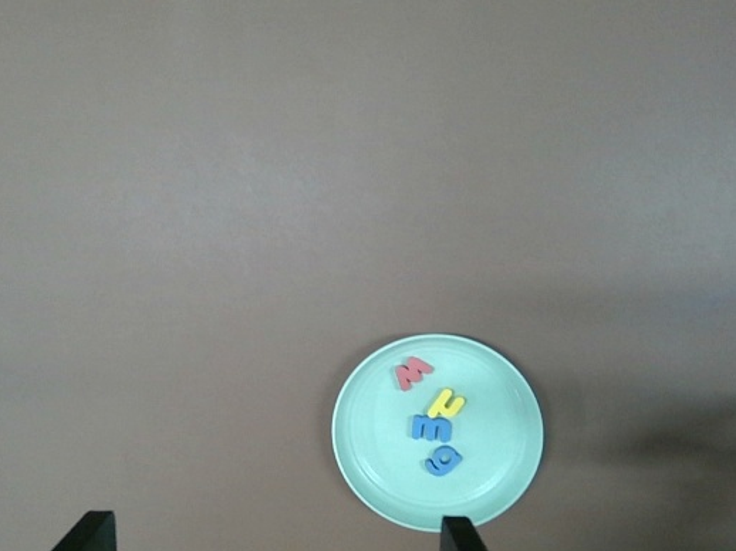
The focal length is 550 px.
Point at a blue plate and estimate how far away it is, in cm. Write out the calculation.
Location: (425, 465)
Edges: (334, 450), (539, 413)
Size in pixels = sqrt((539 - 334)**2 + (450 - 413)**2) = 208 px
Physical size ~ 19.9 cm
Depth = focal length * physical size / size in pixels = 550 * 19.9 / 208 = 52.6 cm
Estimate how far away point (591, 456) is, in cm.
53.4
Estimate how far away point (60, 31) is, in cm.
55.3
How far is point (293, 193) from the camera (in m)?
0.541
